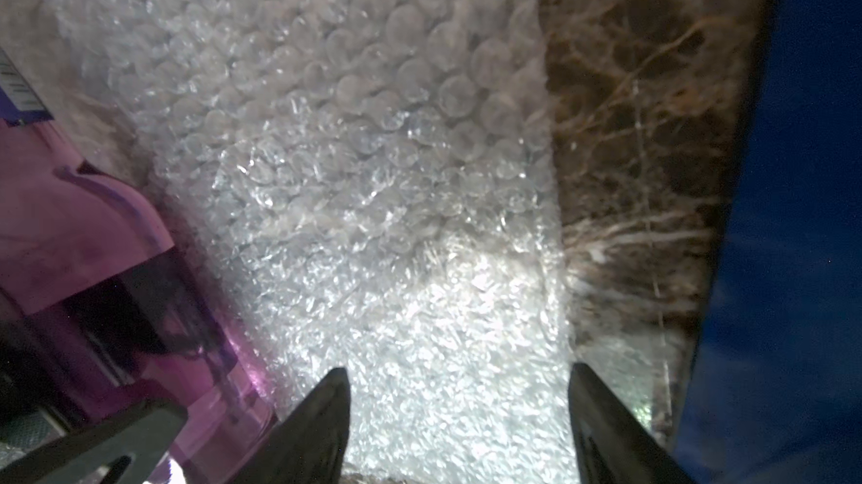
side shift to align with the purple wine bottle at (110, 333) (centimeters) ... 12 left
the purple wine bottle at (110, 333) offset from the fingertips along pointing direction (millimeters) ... 17
